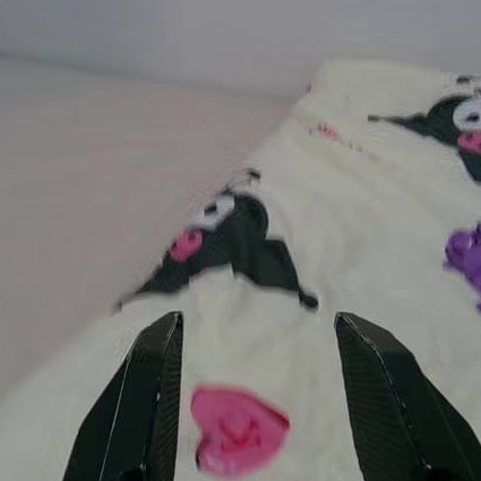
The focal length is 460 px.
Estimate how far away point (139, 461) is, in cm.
6.6
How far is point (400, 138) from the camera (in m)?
0.629
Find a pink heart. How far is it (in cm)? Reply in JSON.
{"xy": [234, 428], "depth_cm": 30.5}
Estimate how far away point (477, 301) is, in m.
0.393
